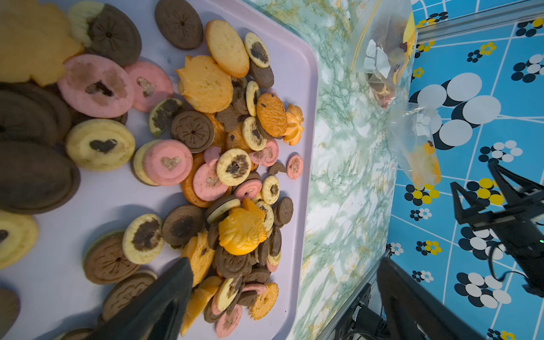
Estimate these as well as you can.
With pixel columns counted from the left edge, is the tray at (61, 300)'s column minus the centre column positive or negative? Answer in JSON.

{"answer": "negative"}

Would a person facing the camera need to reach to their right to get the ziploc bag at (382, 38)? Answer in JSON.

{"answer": "no"}

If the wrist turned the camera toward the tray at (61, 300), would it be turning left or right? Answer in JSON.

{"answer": "left"}

